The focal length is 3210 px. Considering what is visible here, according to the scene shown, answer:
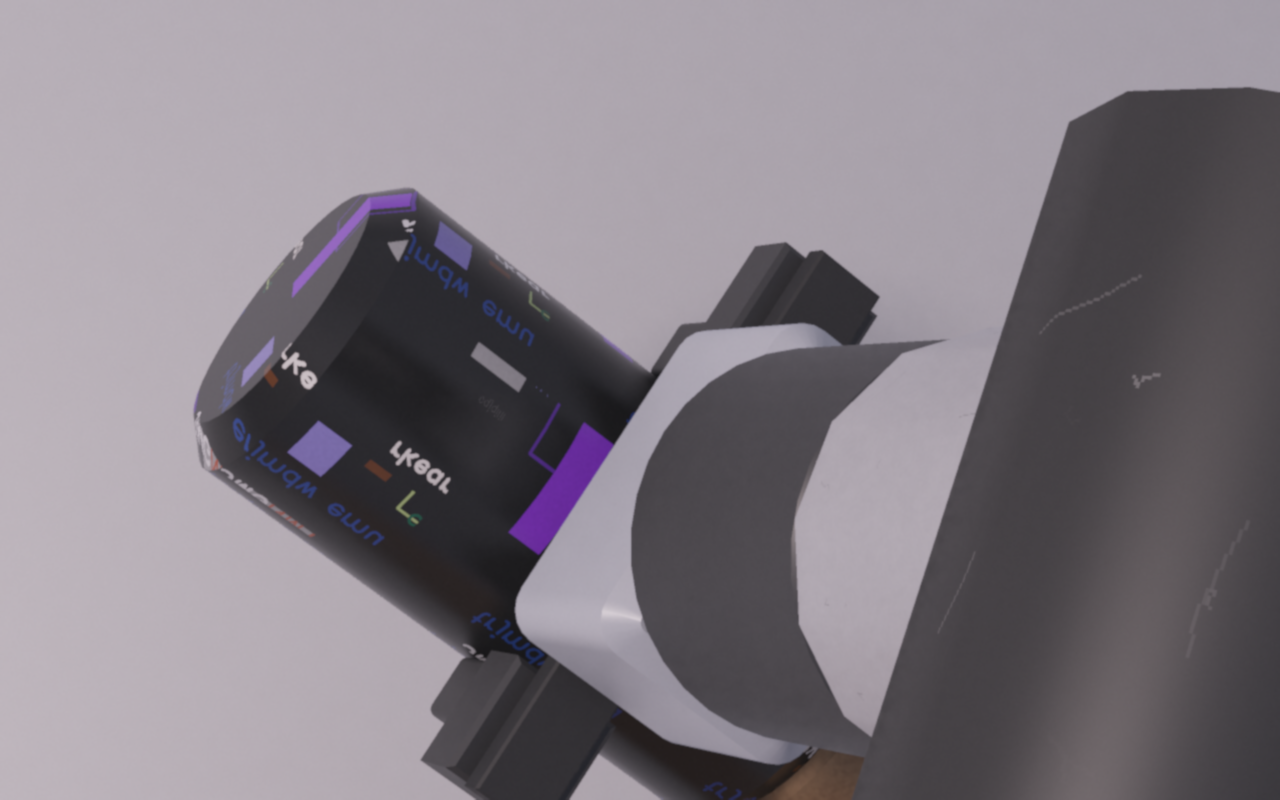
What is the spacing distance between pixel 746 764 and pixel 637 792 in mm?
140

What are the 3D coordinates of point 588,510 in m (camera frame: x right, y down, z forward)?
(-0.008, 0.018, 0.523)

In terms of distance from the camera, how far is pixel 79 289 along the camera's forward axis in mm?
731

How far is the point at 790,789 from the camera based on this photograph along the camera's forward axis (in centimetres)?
58.2

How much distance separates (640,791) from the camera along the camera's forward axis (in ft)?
2.337

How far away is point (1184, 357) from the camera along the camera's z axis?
0.349 metres

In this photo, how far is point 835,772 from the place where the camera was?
1.901ft

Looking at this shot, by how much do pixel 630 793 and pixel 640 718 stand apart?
0.184 m

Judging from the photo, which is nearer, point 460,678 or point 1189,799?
point 1189,799

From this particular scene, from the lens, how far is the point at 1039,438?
0.359m

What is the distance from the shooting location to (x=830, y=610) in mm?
422

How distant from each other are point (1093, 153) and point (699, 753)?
22.5cm

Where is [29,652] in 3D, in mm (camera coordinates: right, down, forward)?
(-136, 56, 716)

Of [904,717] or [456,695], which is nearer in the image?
[904,717]

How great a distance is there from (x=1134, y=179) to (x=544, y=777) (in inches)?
7.99

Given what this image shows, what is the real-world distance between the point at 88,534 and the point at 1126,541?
41.6cm

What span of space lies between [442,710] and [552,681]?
1.67 inches

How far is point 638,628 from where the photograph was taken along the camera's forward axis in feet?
1.605

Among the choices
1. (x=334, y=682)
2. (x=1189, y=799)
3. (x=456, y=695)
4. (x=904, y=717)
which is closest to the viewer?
(x=1189, y=799)

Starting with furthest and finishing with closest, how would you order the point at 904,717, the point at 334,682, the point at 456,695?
the point at 334,682
the point at 456,695
the point at 904,717

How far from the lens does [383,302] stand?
0.542 metres

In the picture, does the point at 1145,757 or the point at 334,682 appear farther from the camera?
the point at 334,682

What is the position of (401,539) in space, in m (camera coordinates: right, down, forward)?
(-0.041, 0.024, 0.554)
